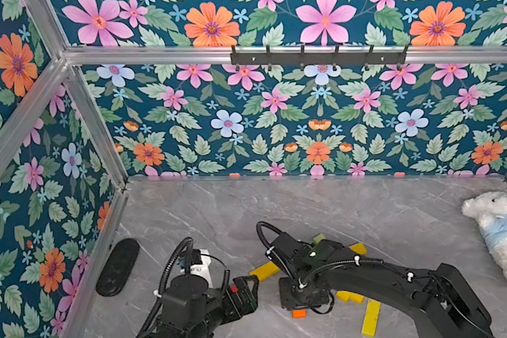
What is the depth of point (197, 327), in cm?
65.3
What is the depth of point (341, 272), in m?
0.66
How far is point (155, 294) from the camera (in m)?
0.60
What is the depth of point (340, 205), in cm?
117.4
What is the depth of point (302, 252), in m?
0.77
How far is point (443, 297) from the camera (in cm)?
60.6
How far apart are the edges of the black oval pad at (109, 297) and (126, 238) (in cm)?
16.7
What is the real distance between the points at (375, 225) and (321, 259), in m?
0.46
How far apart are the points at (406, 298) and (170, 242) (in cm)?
70.9
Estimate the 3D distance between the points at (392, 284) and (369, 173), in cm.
71.2
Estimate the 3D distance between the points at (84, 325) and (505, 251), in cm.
99.4
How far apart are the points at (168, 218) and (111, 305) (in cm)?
28.0
